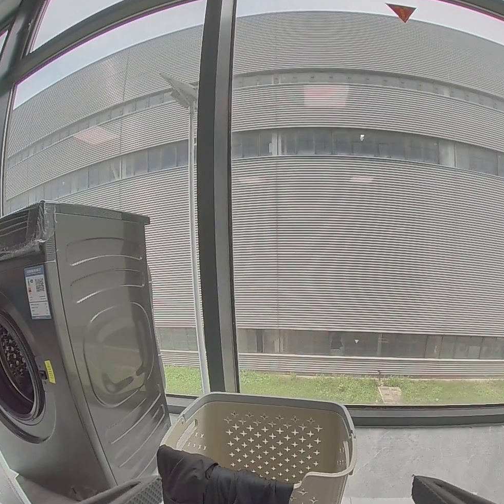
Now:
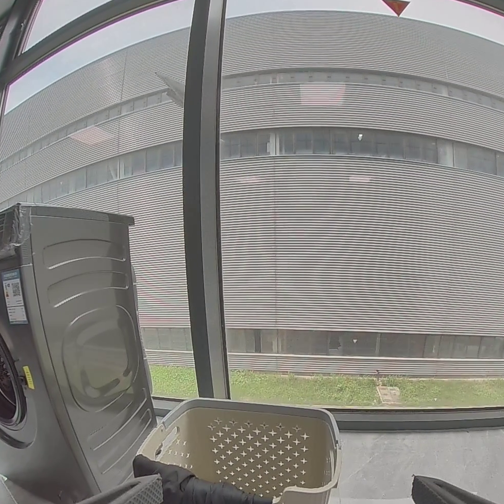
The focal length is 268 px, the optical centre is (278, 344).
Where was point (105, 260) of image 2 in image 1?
[121, 258]
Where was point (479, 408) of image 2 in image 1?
[480, 404]
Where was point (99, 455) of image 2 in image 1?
[115, 449]
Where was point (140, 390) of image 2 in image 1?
[154, 387]
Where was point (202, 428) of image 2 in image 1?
[219, 421]
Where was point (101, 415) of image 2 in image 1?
[117, 410]
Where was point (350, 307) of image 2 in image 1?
[356, 306]
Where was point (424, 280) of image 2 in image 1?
[428, 280]
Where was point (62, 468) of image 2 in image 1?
[76, 463]
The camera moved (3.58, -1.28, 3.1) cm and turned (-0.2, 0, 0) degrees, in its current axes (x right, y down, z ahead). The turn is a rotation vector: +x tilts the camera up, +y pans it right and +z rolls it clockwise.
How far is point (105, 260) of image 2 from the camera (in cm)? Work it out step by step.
Same point in image 1: (121, 258)
Lens distortion: too large to triangulate
Estimated depth ≈ 62.7 cm
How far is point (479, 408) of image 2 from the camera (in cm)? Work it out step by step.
Same point in image 1: (480, 404)
Lens distortion: too large to triangulate
Estimated depth ≈ 107.3 cm
